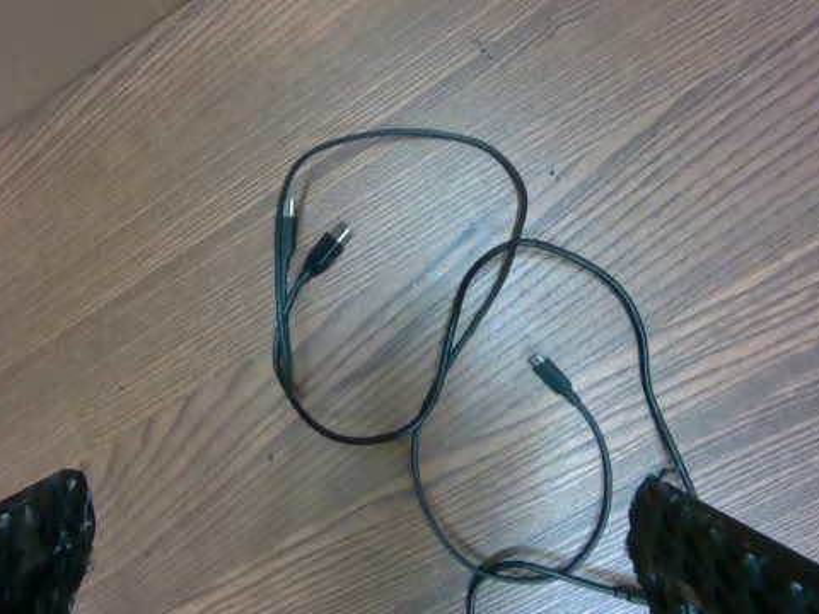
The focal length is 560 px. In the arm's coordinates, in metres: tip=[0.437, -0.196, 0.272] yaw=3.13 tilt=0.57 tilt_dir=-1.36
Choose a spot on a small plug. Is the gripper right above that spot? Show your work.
Small plug: pixel (326, 249)
Where the gripper would land: (423, 398)
Gap right in the picture ≈ -0.065 m
Gap up in the picture ≈ 0.099 m
Picture right, in the arm's axes = (cos(yaw), sin(yaw)) = (cos(3.13), sin(3.13)) = (-1.000, 0.012)
Picture up, in the arm's axes = (-sin(yaw), cos(yaw)) = (-0.012, -1.000)
Move = gap right × picture right + gap up × picture up = -0.065 × (-1.000, 0.012) + 0.099 × (-0.012, -1.000) = (0.064, -0.100) m
Target = tip + move = (0.437, -0.196) + (0.064, -0.100) = (0.501, -0.296) m
Length of the move = √(0.064² + (-0.100)²) = 0.119 m
Lined up (within 0.02 m)? 0.119 ≥ 0.02, so no
